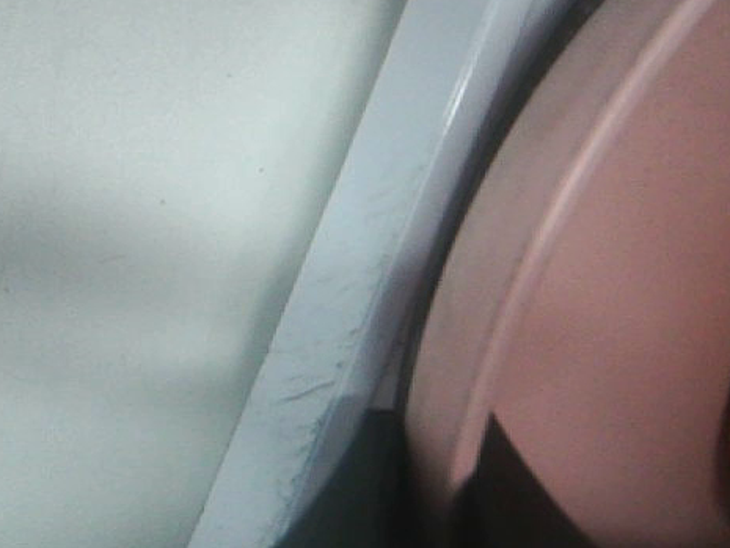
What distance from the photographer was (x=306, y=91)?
168mm

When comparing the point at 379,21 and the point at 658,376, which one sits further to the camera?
the point at 379,21

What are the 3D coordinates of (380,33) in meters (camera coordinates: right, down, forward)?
(0.004, -0.053, 0.172)

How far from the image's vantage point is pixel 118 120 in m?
0.153

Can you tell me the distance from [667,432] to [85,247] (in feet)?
0.385

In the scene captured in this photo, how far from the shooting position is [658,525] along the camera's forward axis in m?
0.149

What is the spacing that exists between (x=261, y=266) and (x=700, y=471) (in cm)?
10.1

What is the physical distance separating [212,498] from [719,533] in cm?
10.3

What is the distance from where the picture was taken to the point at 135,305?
164 millimetres

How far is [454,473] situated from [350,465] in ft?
0.042

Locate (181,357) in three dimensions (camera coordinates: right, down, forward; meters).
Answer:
(-0.039, 0.018, 0.170)

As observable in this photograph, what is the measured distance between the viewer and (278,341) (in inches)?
5.96

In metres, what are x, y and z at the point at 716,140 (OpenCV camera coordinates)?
(0.058, -0.022, 0.126)

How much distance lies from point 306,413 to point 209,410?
1.87 inches

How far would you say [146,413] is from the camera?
0.560 feet

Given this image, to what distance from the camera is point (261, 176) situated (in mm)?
168

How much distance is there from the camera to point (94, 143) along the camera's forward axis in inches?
5.98

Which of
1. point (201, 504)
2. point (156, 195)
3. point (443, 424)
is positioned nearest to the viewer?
point (443, 424)

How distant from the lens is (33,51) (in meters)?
0.143

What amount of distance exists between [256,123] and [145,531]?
0.092 metres

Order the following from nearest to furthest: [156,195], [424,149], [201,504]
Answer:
[424,149], [156,195], [201,504]

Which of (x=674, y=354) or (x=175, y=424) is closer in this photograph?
(x=674, y=354)

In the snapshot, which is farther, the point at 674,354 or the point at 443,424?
the point at 674,354
